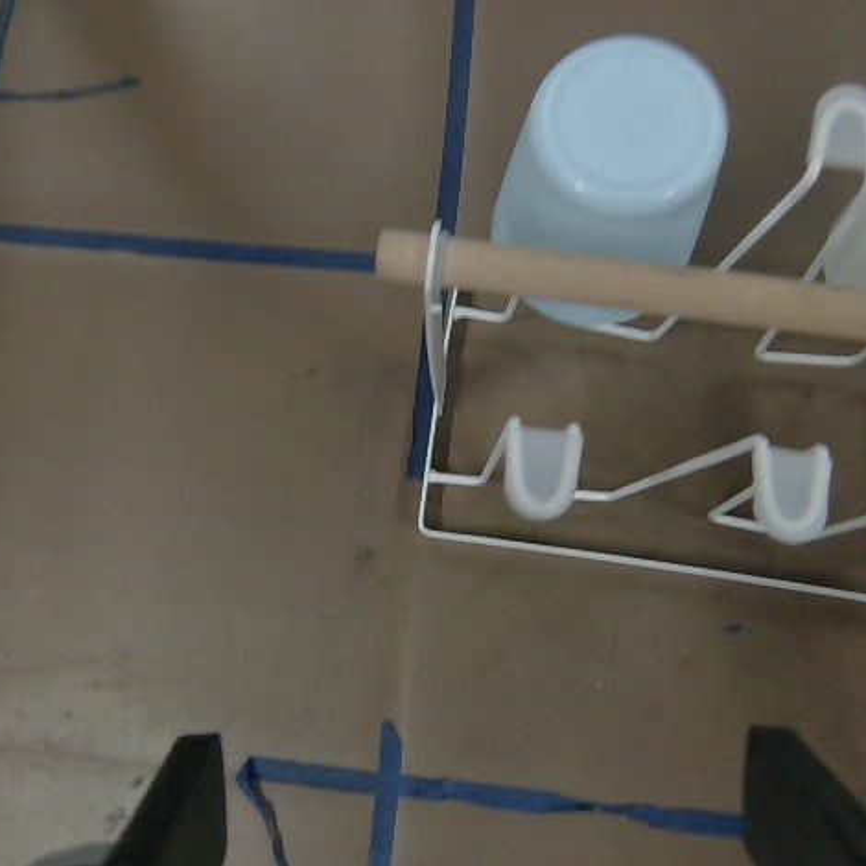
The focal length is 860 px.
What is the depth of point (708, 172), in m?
0.246
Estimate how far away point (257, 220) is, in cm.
41.8
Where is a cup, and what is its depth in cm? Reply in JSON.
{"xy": [620, 148], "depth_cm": 24.3}
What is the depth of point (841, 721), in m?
0.366
